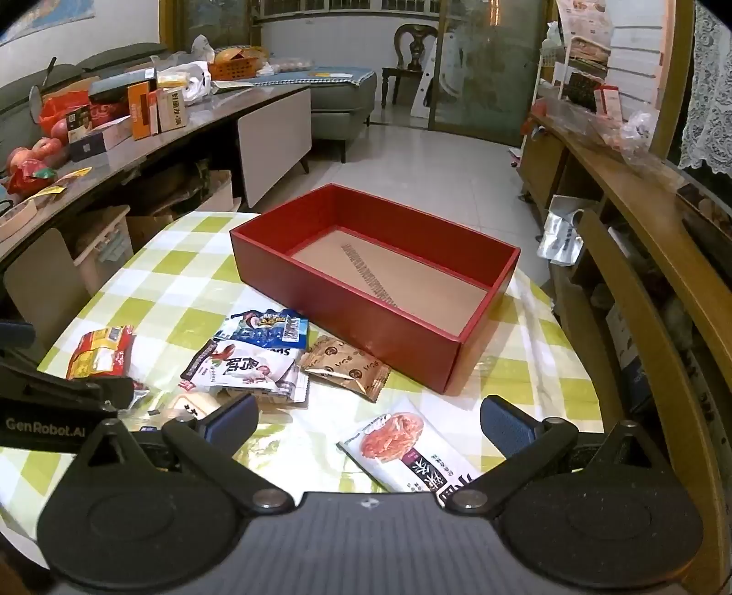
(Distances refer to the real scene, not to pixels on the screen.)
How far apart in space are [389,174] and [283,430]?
1.33 meters

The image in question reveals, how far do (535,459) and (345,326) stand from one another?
0.866 feet

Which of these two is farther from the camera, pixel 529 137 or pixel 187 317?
pixel 529 137

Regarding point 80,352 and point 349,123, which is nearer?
point 80,352

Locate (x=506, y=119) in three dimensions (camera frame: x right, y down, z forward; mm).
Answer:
(981, -1431, 2003)

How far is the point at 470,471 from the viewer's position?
224 mm

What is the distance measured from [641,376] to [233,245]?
0.64 metres

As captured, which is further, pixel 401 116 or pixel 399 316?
pixel 401 116

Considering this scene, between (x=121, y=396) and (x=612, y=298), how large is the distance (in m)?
0.79

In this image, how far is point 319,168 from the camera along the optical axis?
4.590 feet

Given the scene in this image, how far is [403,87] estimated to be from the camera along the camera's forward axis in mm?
2763

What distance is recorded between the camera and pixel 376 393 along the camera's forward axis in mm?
295

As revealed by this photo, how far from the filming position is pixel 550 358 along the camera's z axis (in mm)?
357

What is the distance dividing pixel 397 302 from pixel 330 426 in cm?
16.6

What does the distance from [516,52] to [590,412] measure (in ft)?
8.24

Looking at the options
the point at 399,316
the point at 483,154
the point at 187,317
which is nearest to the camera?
the point at 399,316

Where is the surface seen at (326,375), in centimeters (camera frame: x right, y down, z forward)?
(-3.8, 5.0, 29.7)

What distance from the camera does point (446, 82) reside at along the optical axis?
1977mm

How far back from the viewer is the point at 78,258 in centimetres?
37.8

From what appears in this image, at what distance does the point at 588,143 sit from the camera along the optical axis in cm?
71.0

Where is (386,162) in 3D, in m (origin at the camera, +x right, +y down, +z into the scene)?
(0.080, -0.738, 1.497)

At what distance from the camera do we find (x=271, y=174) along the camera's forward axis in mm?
977

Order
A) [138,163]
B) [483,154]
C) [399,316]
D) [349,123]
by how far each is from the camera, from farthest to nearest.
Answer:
[483,154], [349,123], [138,163], [399,316]
